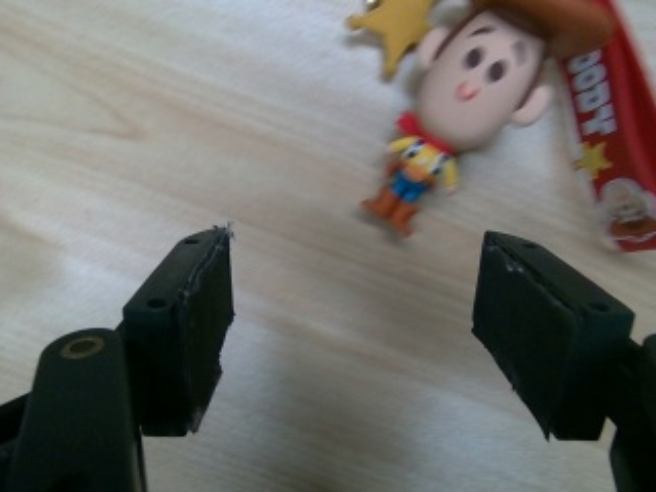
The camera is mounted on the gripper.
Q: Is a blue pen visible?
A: no
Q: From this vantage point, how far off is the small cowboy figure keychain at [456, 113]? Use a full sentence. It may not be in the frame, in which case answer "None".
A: The distance between the camera and the small cowboy figure keychain at [456, 113] comes out to 11cm.
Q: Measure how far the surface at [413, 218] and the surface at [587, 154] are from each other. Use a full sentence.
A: Taking depth into account, the surface at [413, 218] and the surface at [587, 154] are 5cm apart.
